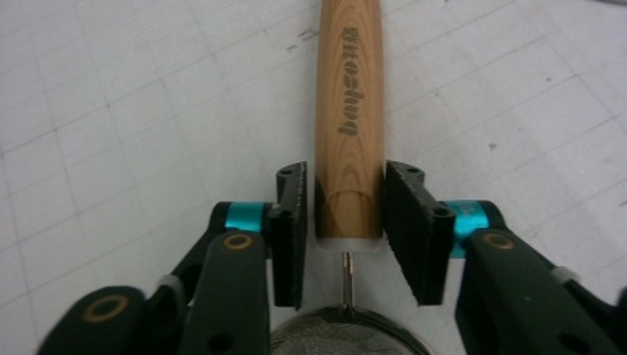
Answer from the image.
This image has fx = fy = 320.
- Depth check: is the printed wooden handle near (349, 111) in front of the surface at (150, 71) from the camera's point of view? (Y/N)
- Y
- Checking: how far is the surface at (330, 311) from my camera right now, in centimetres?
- 9.3 cm
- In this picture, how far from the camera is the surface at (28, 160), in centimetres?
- 12.5 cm
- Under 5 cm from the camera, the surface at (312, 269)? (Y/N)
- N
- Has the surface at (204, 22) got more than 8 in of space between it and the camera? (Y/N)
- N
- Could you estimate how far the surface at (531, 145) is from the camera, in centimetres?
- 10.9 cm
